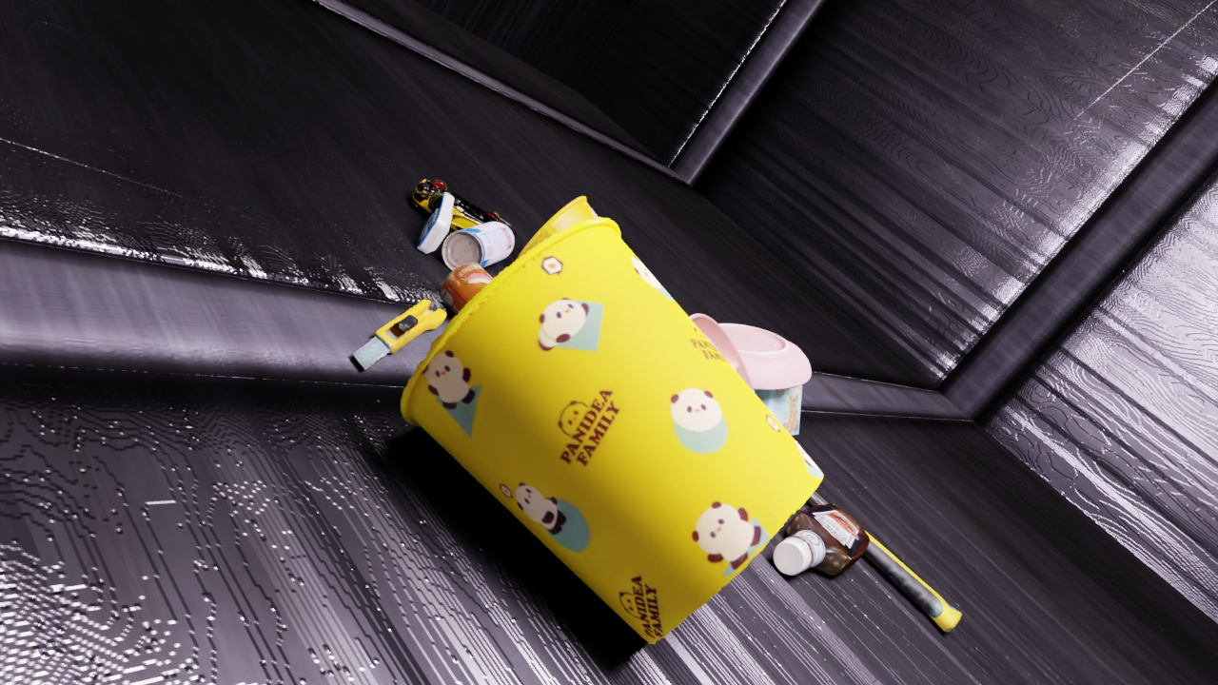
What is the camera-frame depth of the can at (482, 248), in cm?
111.3
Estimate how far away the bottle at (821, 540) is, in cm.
98.6
